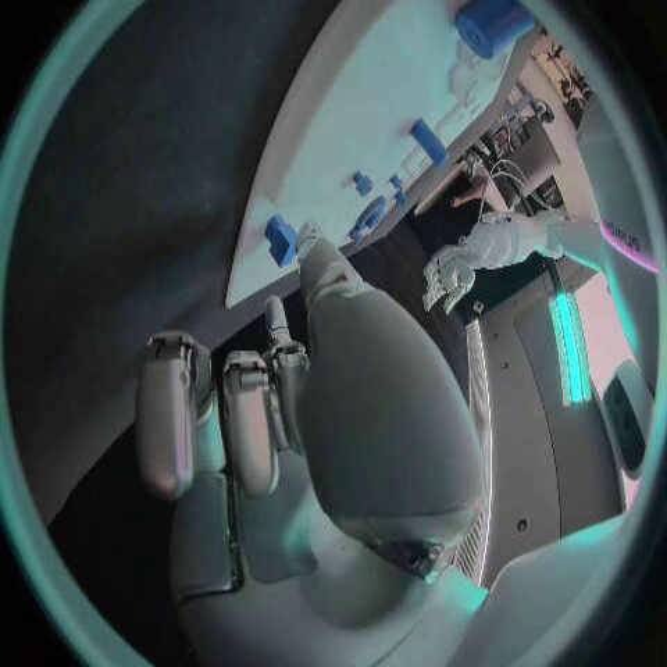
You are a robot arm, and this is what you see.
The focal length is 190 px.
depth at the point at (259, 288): 20.5 cm
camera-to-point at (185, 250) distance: 8.6 cm
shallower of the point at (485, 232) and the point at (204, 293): the point at (204, 293)
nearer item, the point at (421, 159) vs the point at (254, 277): the point at (254, 277)
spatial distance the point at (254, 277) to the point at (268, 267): 1.7 cm
